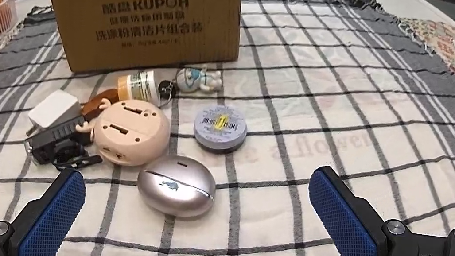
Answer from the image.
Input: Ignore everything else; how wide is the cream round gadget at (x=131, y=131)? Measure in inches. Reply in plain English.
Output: 2.8 inches, roughly.
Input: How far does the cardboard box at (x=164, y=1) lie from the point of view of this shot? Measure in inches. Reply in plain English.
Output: Estimated at 11.8 inches.
